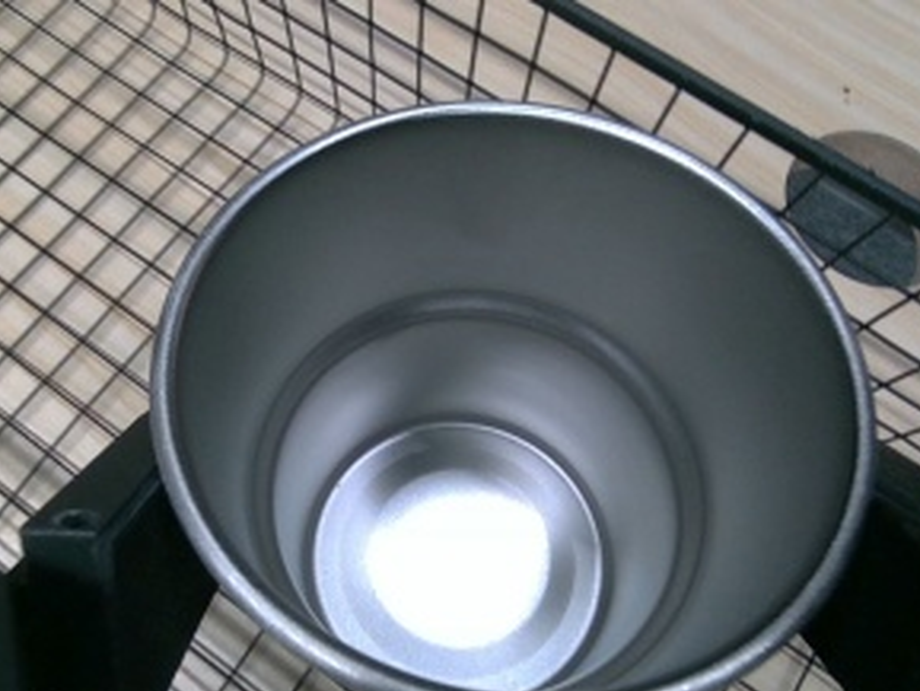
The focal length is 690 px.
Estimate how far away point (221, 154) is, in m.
0.190
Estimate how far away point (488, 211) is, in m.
0.093
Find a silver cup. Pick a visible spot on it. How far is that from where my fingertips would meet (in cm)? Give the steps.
Where the fingertips would meet: pixel (471, 422), depth: about 11.2 cm
Silver cup: pixel (514, 402), depth: about 12.3 cm
Forward = object depth - fingertip depth = 12.3 - 11.2 = 1.1 cm
Right of the fingertips: about 0.9 cm
Down from the fingertips: about -0.3 cm
Straight-line distance = sqrt(forward^2 + right^2 + down^2) = sqrt(1.1^2 + 0.9^2 + (-0.3)^2) = 1.5 cm
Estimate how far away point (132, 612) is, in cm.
6.8
